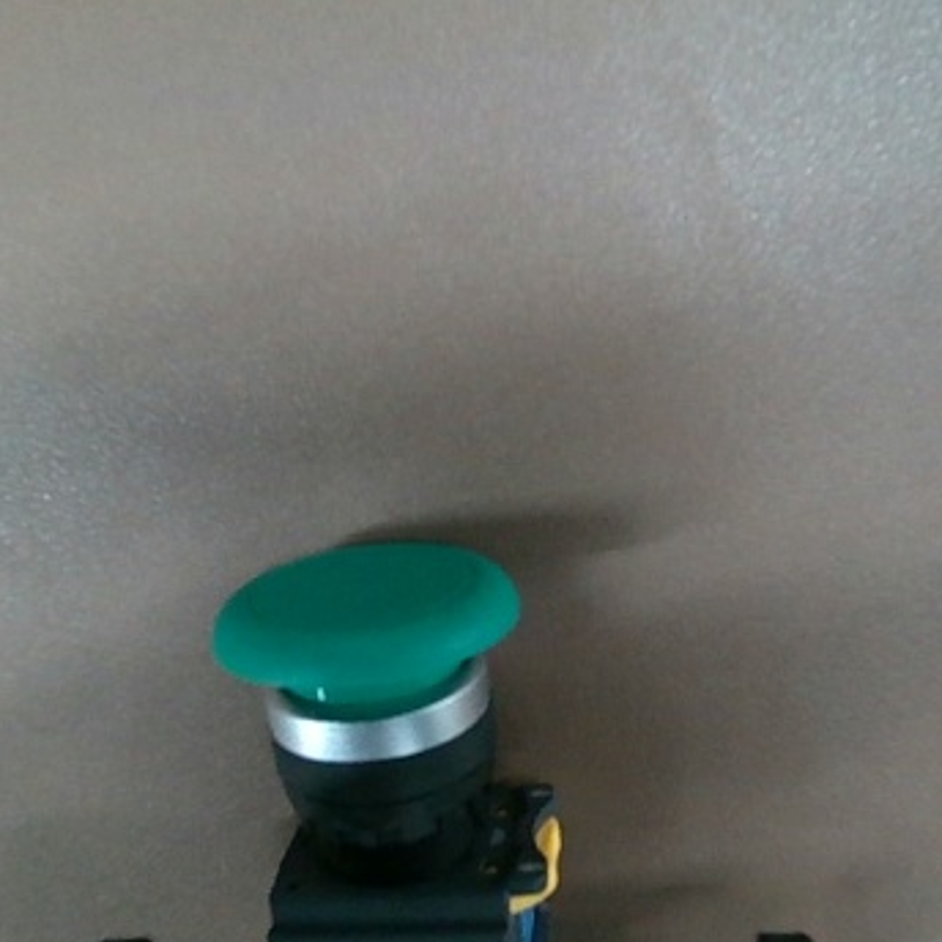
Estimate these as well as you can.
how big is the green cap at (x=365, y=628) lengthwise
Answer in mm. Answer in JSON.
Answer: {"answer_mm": 40}
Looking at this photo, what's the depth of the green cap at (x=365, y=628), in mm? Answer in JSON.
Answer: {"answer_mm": 137}
